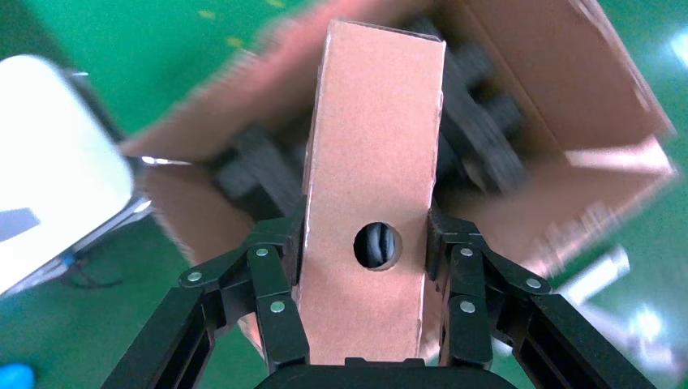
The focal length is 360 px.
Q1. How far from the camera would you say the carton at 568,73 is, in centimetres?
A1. 35 cm

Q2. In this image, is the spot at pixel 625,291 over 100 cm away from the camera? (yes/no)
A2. No

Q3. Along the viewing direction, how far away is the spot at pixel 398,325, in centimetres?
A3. 14 cm

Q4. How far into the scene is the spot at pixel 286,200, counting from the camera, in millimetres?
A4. 426 mm

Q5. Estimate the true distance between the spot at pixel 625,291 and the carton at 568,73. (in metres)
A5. 0.41 m

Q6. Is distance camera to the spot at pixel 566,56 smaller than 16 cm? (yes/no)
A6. No

